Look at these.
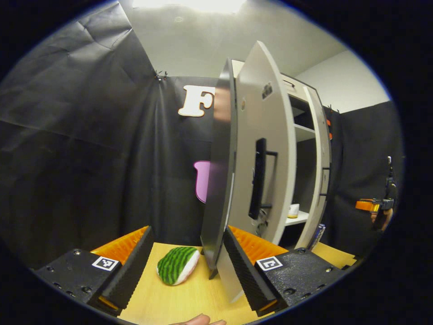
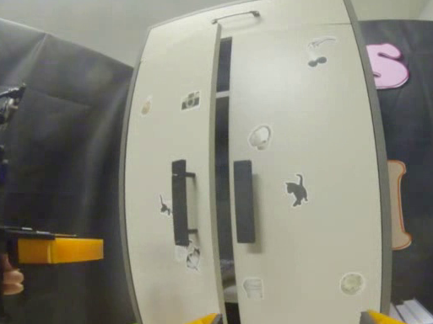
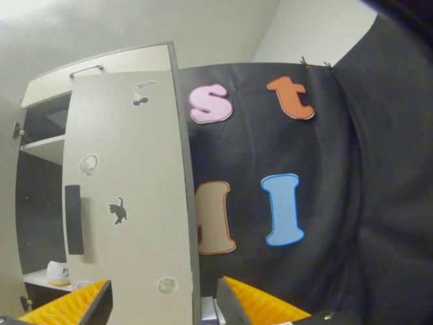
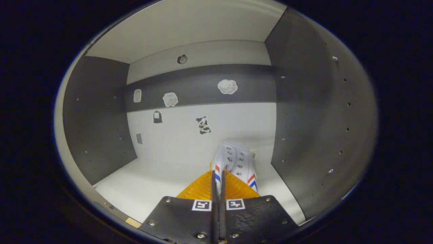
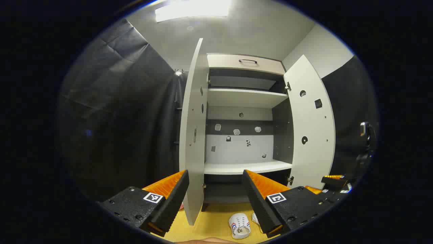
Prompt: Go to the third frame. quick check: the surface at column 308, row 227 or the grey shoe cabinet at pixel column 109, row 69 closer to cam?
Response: The grey shoe cabinet at pixel column 109, row 69

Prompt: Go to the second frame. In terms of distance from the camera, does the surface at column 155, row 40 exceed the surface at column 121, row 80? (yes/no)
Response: No

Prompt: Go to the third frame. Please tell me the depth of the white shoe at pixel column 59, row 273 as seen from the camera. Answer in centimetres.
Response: 32.5 centimeters

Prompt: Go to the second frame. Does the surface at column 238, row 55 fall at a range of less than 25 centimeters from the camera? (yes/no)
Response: No

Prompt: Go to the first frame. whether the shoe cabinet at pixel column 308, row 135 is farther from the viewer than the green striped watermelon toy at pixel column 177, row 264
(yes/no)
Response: Yes

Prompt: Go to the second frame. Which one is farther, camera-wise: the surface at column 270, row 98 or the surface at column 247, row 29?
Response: The surface at column 247, row 29

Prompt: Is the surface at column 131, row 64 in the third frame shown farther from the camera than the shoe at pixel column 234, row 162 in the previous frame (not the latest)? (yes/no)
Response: Yes

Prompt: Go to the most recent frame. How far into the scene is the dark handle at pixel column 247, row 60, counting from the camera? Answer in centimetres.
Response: 53.3 centimeters

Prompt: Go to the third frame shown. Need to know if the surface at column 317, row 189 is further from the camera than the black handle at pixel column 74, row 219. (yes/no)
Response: Yes

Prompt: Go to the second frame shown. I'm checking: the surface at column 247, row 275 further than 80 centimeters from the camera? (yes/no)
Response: No

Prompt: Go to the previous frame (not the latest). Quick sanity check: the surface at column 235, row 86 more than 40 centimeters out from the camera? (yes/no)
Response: No

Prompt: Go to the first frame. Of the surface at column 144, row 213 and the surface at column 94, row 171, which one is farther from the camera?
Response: The surface at column 144, row 213

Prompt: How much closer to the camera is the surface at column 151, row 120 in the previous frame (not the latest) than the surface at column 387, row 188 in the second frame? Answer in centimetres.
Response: 6.6 centimeters

